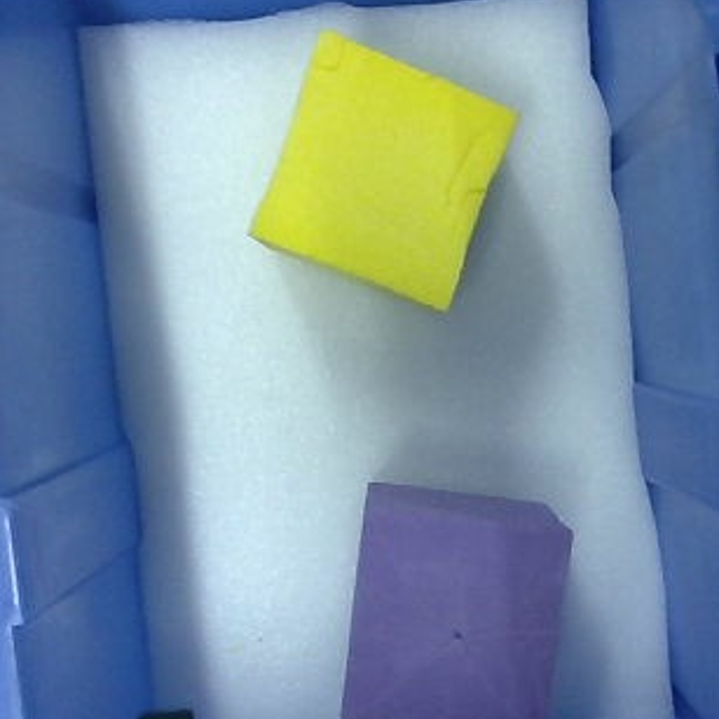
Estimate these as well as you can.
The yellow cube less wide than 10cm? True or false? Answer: True
